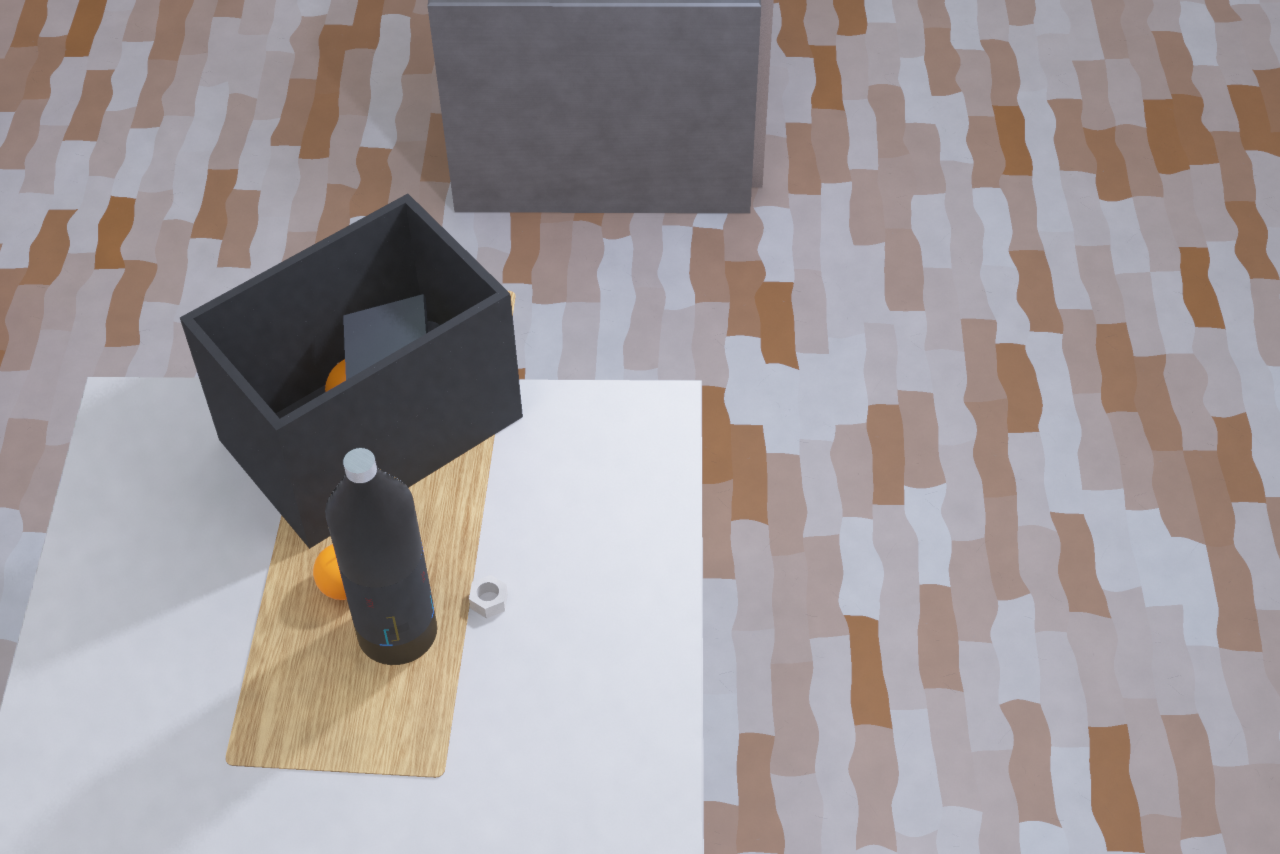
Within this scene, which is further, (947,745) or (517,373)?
(947,745)

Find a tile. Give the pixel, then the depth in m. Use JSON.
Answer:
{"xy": [382, 332], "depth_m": 2.064}

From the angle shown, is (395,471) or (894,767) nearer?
(395,471)

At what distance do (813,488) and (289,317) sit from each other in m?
1.17

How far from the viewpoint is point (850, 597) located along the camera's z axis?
9.349 ft

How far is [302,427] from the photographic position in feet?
6.21

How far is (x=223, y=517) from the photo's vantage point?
6.802 feet

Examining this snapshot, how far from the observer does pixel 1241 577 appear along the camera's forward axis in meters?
2.86

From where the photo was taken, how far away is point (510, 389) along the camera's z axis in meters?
2.10

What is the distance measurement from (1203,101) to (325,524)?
7.308ft

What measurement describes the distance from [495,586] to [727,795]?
798 millimetres

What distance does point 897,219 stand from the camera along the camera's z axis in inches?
132.01

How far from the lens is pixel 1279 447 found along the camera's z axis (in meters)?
3.02

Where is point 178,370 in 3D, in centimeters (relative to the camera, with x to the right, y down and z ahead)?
(-80.5, -9.9, 315.0)

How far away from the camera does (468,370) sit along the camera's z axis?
2.02 metres

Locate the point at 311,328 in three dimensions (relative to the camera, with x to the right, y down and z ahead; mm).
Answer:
(-382, -115, 2101)

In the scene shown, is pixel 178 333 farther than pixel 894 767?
Yes

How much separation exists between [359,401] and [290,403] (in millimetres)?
265
